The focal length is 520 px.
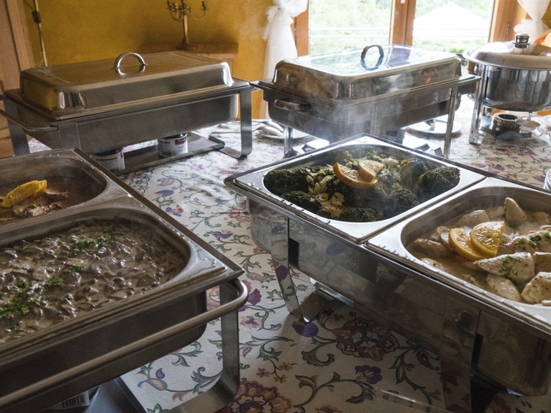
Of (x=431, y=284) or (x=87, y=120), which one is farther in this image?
(x=87, y=120)

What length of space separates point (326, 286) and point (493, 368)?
340mm

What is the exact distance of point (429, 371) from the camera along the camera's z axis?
99cm

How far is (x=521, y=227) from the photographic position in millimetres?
1007

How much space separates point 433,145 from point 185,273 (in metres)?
1.52

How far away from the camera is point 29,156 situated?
1.28m

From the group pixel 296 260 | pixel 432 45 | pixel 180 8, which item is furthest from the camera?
pixel 432 45

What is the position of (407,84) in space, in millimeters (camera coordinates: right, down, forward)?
(465, -430, 1800)

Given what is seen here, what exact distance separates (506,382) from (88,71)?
61.6 inches

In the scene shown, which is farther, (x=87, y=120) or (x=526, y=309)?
(x=87, y=120)

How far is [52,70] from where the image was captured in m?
1.78

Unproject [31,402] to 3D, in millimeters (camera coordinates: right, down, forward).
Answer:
(-327, 263, 709)

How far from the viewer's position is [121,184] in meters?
1.14

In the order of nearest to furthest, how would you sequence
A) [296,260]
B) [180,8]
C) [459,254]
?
[459,254], [296,260], [180,8]

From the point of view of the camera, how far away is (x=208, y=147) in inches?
83.0

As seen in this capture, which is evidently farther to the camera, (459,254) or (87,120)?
(87,120)

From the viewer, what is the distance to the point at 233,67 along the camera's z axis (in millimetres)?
3504

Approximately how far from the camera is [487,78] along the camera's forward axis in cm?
198

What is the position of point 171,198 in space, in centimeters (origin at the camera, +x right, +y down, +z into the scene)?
(-34, -3, 170)

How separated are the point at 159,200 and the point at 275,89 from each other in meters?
0.56

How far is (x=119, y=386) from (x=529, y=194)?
90 centimetres

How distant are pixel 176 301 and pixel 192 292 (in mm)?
26

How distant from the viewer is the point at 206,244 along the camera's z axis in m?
0.91
